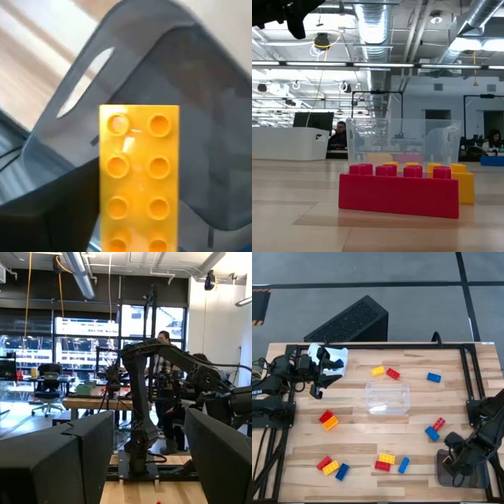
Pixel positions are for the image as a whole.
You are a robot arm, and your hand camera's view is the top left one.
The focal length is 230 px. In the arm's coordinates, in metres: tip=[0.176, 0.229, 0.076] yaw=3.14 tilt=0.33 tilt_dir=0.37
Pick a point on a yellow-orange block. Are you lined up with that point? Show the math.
Yellow-orange block: at (140, 174)
Where the gripper would land: (182, 166)
Offset right in the picture ≈ -0.012 m
Offset up in the picture ≈ 0.010 m (measured in the arm's xy plane; from this camera angle, the point appears below the landing spot)
Picture right, in the arm's axes = (cos(yaw), sin(yaw)) = (cos(3.14), sin(3.14)) = (-1.000, 0.002)
Picture up, in the arm's axes = (-sin(yaw), cos(yaw)) = (-0.002, -1.000)
Move = offset right · picture right + offset up · picture up = -0.012 · (-1.000, 0.002) + 0.010 · (-0.002, -1.000) = (0.012, -0.010) m
Target = tip + move = (0.176, 0.229) + (0.012, -0.010) = (0.188, 0.219) m
Distance to move = √(0.012² + (-0.010)²) = 0.016 m
Lined up (within 0.02 m)? 0.016 < 0.02, so yes
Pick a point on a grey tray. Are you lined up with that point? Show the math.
Grey tray: at (227, 154)
Where the gripper would land: (182, 166)
Offset right in the picture ≈ 0.023 m
Offset up in the picture ≈ -0.046 m (measured in the arm's xy plane; from this camera angle, the point appears above the landing spot)
Picture right, in the arm's axes = (cos(yaw), sin(yaw)) = (cos(3.14), sin(3.14)) = (-1.000, 0.002)
Picture up, in the arm's axes = (-sin(yaw), cos(yaw)) = (-0.002, -1.000)
Move = offset right · picture right + offset up · picture up = 0.023 · (-1.000, 0.002) + (-0.046) · (-0.002, -1.000) = (-0.023, 0.046) m
Target = tip + move = (0.176, 0.229) + (-0.023, 0.046) = (0.153, 0.275) m
Distance to move = √((-0.023)² + 0.046²) = 0.051 m
Lined up (within 0.02 m)? 0.051 ≥ 0.02, so no
